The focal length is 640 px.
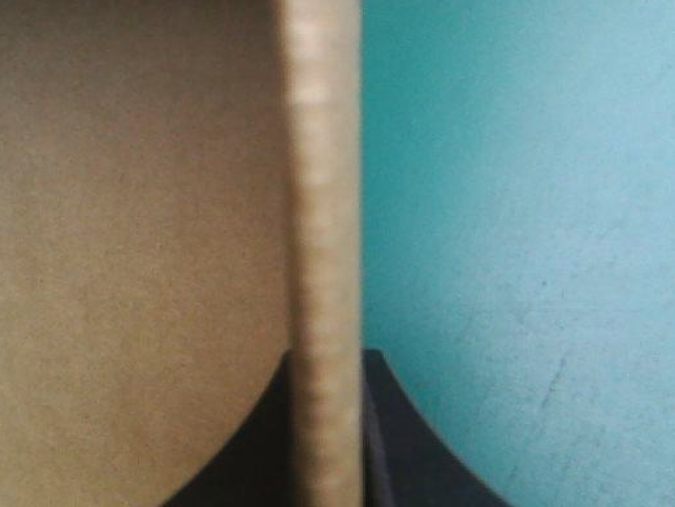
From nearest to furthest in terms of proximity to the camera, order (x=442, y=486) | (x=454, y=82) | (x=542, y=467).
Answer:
(x=442, y=486) < (x=542, y=467) < (x=454, y=82)

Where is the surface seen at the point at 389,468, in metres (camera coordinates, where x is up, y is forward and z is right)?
(-0.027, 0.082, 0.006)

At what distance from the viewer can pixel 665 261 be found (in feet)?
1.051

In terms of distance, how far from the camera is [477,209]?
13.89 inches

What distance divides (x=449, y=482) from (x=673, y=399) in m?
0.265

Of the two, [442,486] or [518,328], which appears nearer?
[442,486]

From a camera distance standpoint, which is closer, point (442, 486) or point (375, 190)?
point (442, 486)

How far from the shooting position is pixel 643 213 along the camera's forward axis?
330 millimetres

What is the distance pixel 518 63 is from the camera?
14.81 inches

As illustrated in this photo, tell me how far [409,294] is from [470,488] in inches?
10.64

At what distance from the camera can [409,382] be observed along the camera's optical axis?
0.332 m

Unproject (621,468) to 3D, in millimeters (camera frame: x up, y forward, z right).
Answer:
(-96, 297, 127)

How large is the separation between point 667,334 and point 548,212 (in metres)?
0.081

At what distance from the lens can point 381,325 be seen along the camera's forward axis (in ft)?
1.132

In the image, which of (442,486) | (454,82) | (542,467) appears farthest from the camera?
(454,82)

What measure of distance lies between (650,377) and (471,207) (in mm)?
120

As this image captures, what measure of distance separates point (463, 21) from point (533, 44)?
46 mm

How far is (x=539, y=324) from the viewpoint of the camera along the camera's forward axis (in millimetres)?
326

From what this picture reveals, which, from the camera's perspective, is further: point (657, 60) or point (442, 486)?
point (657, 60)

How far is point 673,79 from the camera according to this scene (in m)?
0.350

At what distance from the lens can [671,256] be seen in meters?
0.320

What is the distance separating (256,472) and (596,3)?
0.380 meters

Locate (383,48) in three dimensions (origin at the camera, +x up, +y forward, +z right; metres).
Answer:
(0.130, 0.403, 0.029)
